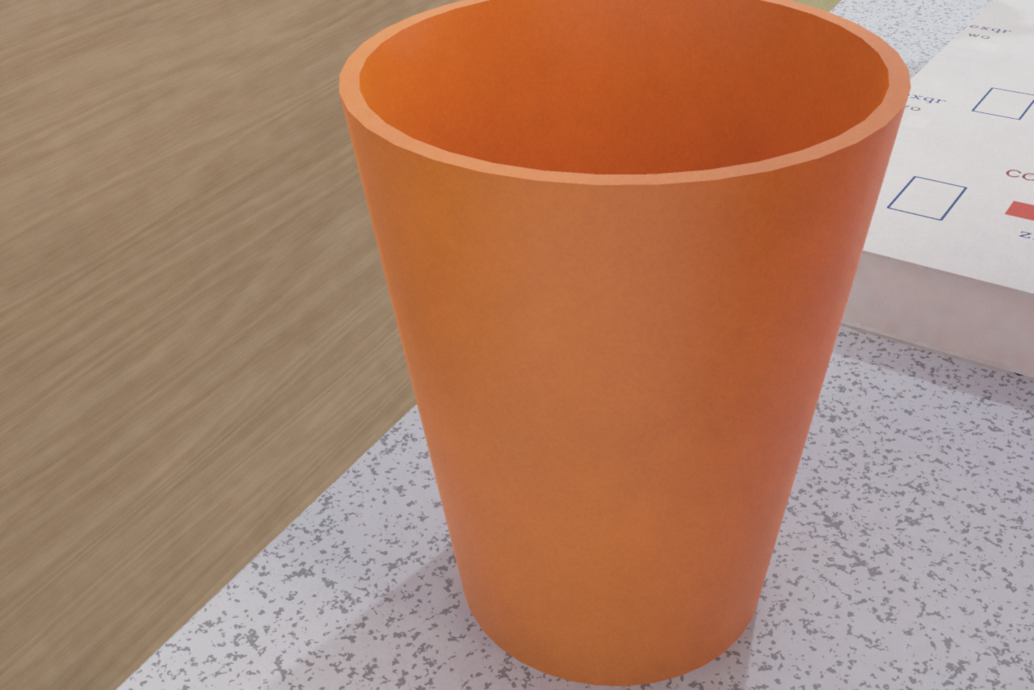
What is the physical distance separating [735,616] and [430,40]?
0.116 meters

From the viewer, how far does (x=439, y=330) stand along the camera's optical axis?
17.4cm

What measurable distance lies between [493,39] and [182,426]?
38.7 centimetres

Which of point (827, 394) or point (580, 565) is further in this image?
point (827, 394)

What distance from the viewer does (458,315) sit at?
167 millimetres

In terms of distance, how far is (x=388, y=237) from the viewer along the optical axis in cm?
17.3

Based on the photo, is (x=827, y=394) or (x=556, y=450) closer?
(x=556, y=450)

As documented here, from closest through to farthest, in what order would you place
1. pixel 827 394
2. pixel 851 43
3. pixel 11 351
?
pixel 851 43
pixel 827 394
pixel 11 351

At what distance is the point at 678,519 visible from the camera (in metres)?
0.184

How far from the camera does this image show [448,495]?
20.5 cm

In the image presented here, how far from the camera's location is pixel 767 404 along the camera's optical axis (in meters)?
0.175

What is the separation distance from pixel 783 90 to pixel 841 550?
9.6 centimetres

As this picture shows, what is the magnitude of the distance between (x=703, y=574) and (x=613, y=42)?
0.098m

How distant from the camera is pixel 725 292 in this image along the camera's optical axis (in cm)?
15.6

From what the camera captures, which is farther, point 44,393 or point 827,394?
point 44,393

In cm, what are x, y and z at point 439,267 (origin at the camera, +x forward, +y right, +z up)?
(16.4, -1.1, 1.1)

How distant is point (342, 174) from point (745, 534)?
455 mm

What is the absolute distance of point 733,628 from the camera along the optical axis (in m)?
0.215

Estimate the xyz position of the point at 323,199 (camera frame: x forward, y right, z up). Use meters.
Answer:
(0.606, -0.100, 0.076)

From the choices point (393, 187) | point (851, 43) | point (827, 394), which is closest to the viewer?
point (393, 187)

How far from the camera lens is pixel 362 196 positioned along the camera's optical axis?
0.636 meters

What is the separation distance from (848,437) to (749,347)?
0.117 meters

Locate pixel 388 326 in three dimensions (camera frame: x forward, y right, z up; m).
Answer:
(0.693, -0.076, 0.011)
